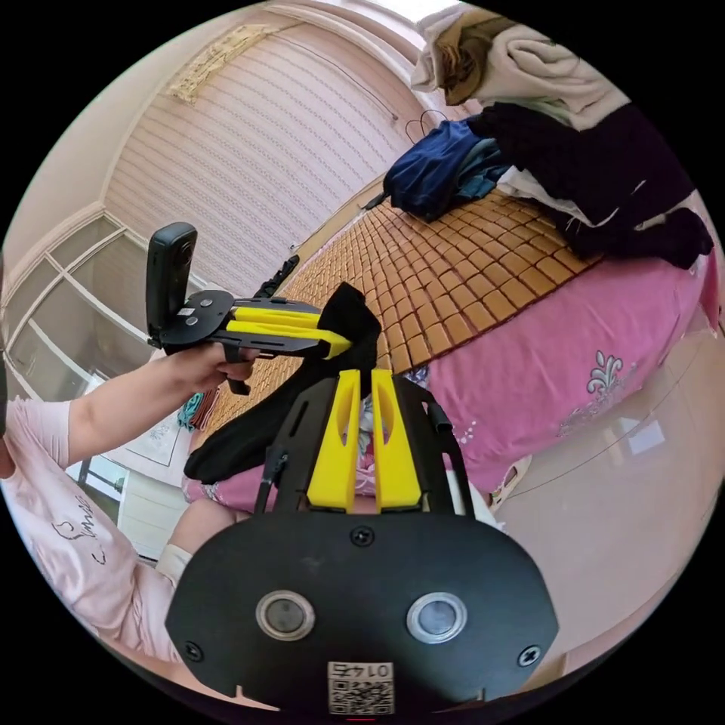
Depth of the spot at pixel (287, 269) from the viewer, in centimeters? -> 116.9cm
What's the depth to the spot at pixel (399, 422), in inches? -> 3.3in
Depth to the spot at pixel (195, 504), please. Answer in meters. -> 0.452m
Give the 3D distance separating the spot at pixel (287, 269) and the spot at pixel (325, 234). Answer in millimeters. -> 311mm
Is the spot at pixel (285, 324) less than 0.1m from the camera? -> nope
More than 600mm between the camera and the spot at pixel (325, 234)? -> yep
